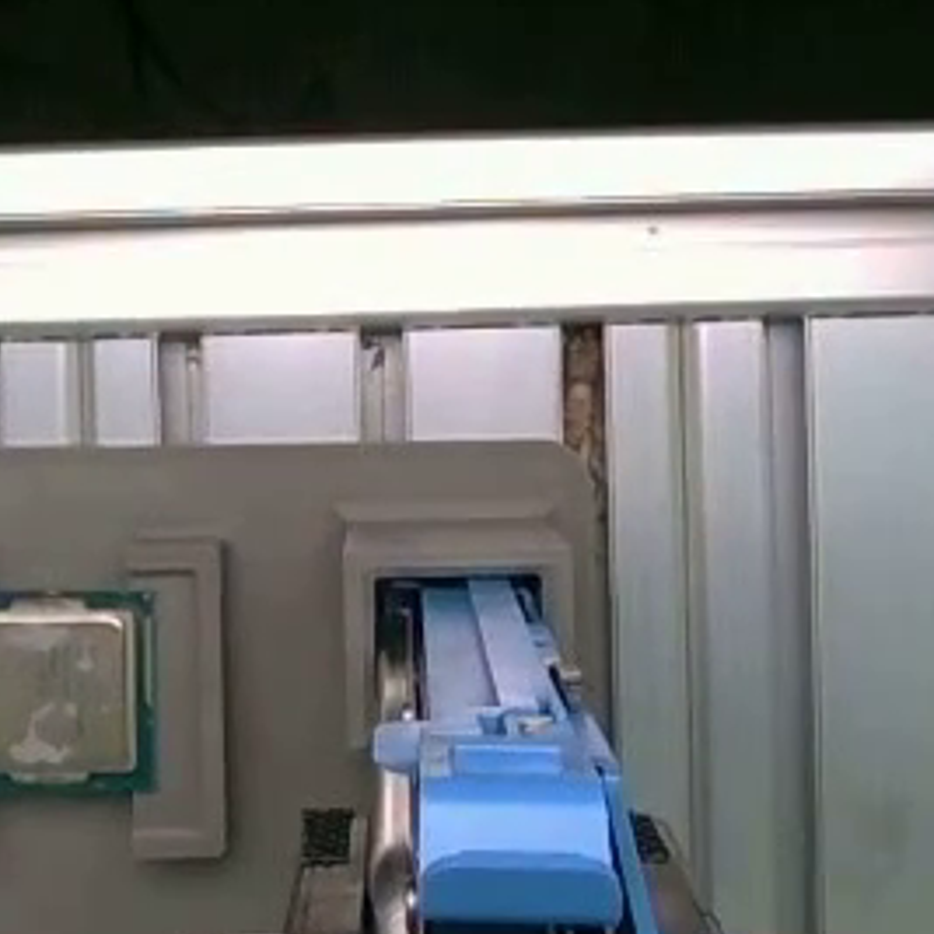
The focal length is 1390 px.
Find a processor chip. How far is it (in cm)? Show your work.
Position in the image: (50, 666)
Edges: (52, 596), (52, 788)
Size in pixels = 788 - 596 = 192 px
Physical size ~ 3.6 cm
Depth = focal length * physical size / size in pixels = 1390 * 3.6 / 192 = 26.1 cm
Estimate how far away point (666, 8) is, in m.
1.12
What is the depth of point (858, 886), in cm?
27.6
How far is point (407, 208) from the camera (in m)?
0.28
